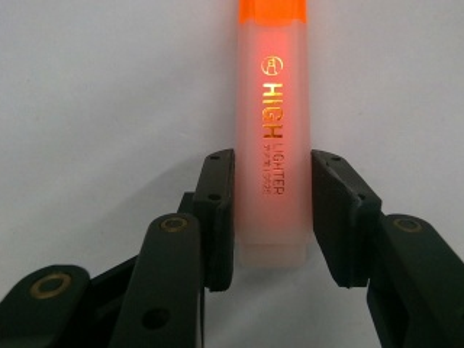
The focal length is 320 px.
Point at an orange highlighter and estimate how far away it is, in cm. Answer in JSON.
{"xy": [273, 221], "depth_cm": 9.3}
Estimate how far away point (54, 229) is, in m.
0.11
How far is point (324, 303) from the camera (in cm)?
11.5
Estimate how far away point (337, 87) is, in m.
0.12
